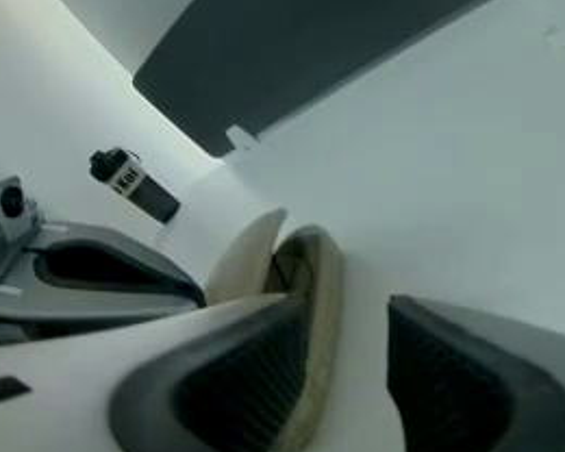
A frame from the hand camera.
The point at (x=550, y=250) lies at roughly 14.2cm from the camera.
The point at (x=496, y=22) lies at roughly 26.2cm from the camera.
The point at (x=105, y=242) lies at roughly 20.2cm from the camera.
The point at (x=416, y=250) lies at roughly 21.7cm from the camera.
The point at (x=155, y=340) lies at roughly 8.2cm from the camera.
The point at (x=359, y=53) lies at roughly 40.7cm from the camera.
